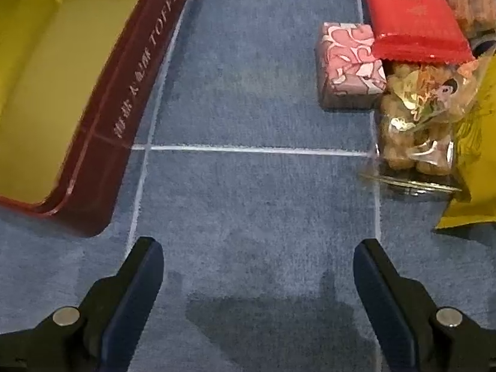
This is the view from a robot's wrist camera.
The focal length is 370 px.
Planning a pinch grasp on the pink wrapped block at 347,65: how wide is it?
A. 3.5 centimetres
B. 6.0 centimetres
A. 3.5 centimetres
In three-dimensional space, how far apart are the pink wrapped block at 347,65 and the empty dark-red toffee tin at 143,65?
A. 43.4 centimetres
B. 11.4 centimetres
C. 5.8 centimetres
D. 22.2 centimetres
B. 11.4 centimetres
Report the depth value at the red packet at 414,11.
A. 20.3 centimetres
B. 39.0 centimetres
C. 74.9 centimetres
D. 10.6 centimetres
A. 20.3 centimetres
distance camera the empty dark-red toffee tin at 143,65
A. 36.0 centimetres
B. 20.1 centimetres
B. 20.1 centimetres
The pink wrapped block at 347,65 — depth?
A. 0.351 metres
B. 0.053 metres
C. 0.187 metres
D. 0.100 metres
C. 0.187 metres
